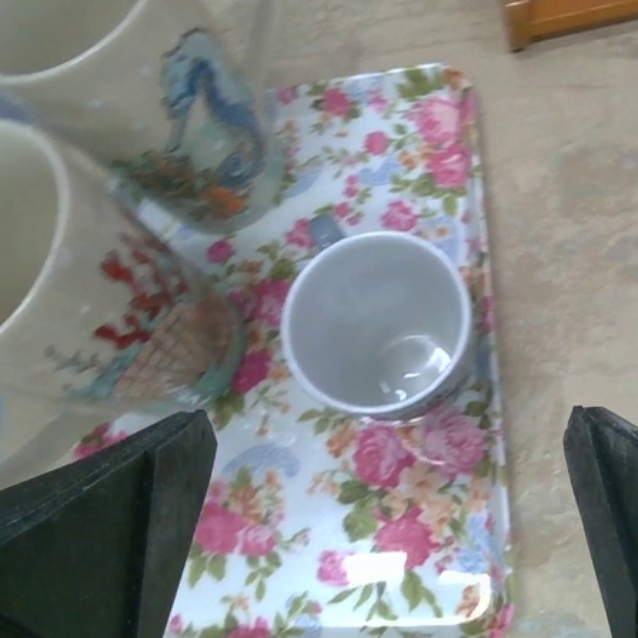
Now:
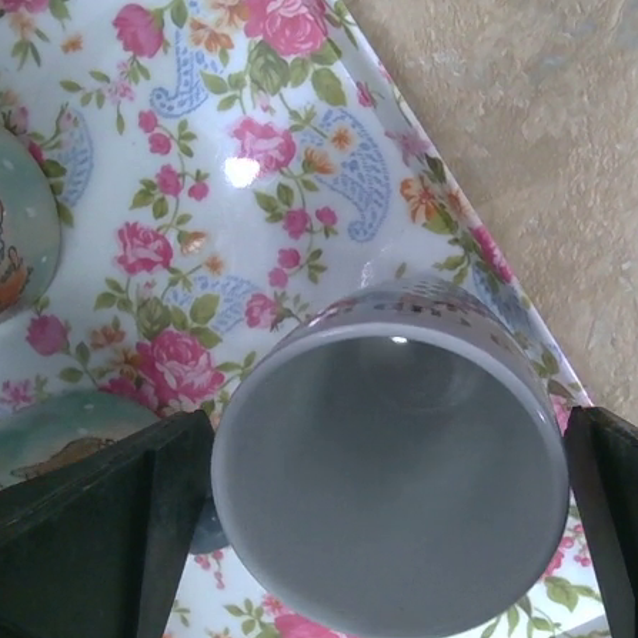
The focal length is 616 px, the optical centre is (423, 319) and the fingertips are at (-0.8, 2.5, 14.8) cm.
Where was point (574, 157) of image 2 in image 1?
[559, 299]
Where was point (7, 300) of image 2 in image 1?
[228, 211]
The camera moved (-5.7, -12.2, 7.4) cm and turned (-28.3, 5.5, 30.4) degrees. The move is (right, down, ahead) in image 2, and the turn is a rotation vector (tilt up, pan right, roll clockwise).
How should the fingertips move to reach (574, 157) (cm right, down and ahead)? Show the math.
Match in image 1: (559, 299)
Lens distortion: small
With the camera's turn undone = (559, 299) rotated by (28.3, -5.5, -30.4) degrees = (396, -87)
Shift in y = -87 - 157 = -244 px
Pixels from centre = -87 - 319 = -406 px
Depth = (focal length * move down - pixels from centre * move ahead) / shift = (616 * (-12.2) - (-406) * 7.4) / (-244) = (-7515.2 - (-3004.4)) / (-244) = -4510.8 / (-244) = 18.5 cm
Right of the camera = (x - centre x) * depth / focal length = (574 - 423) * 18.5 / 616 = 4.5 cm
Down from the camera = (y - centre y) * depth / focal length = (157 - 319) * 18.5 / 616 = -4.9 cm
From the fingertips = (right, down, depth) - fingertips = (4.5, -4.9, 18.5) - (-0.8, 2.5, 14.8) = (5.3, -7.4, 3.7) cm
If I closed now, would that point be between the fingertips? no
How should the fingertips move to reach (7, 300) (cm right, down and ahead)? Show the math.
Match in image 1: (228, 211)
Lens distortion: small
With the camera's turn undone = (228, 211) rotated by (28.3, -5.5, -30.4) degrees = (-9, 16)
Shift in y = 16 - 300 = -284 px
Pixels from centre = 16 - 319 = -303 px
Depth = (focal length * move down - pixels from centre * move ahead) / shift = (616 * (-12.2) - (-303) * 7.4) / (-284) = (-7515.2 - (-2242.2)) / (-284) = -5273 / (-284) = 18.6 cm
Right of the camera = (x - centre x) * depth / focal length = (7 - 423) * 18.6 / 616 = -12.6 cm
Down from the camera = (y - centre y) * depth / focal length = (300 - 319) * 18.6 / 616 = -0.6 cm
From the fingertips = (right, down, depth) - fingertips = (-12.6, -0.6, 18.6) - (-0.8, 2.5, 14.8) = (-11.8, -3.1, 3.8) cm
If I closed now, would that point be between the fingertips? no
